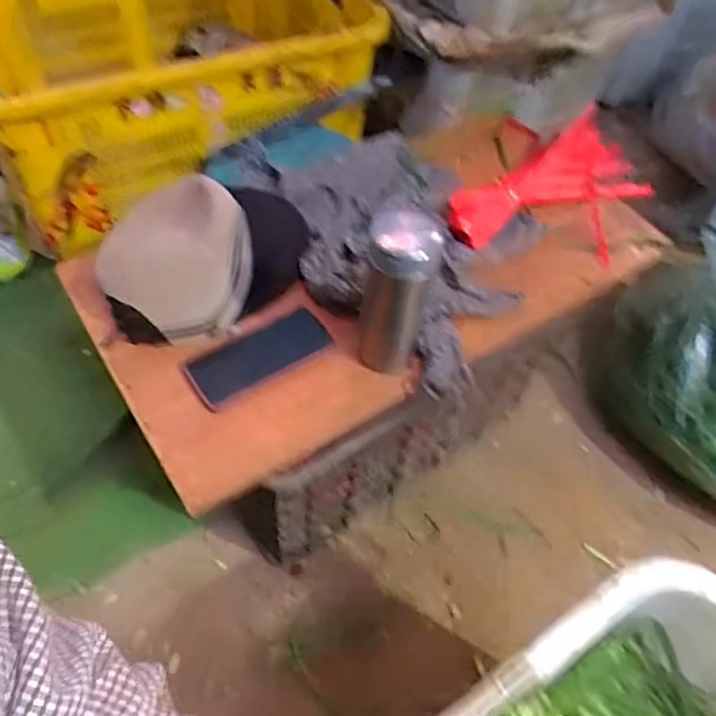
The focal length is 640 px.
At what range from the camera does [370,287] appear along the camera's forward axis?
0.750m

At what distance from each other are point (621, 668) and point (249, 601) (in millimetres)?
478

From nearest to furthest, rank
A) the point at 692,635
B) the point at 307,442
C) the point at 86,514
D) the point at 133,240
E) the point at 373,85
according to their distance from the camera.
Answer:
1. the point at 692,635
2. the point at 307,442
3. the point at 133,240
4. the point at 86,514
5. the point at 373,85

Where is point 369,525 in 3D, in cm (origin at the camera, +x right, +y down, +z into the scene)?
(1.7, 24.6, 93.9)

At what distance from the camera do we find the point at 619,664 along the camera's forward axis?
58.1cm

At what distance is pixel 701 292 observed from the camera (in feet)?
3.215

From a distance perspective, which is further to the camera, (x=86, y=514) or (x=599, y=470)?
(x=599, y=470)

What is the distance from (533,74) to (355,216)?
2.151 feet

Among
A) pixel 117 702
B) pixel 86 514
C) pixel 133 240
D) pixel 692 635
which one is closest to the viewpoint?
pixel 117 702

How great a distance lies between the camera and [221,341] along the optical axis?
0.754 meters

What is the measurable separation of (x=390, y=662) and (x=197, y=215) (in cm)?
59.3

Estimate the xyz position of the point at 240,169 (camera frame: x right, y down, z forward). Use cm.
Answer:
(-18.3, -29.2, 99.2)

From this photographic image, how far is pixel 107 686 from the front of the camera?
33.1cm

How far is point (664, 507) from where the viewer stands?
100.9 cm

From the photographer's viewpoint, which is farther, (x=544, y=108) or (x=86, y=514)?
(x=544, y=108)

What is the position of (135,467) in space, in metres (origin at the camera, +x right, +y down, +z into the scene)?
(-0.321, 0.158, 0.921)

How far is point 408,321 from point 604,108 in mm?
1401

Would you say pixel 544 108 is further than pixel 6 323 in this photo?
Yes

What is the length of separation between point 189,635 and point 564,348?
2.370 ft

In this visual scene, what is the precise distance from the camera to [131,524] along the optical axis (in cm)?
89.8

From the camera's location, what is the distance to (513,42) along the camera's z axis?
117.3cm

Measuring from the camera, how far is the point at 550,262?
2.939 ft

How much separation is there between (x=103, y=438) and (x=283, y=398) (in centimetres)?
39.2
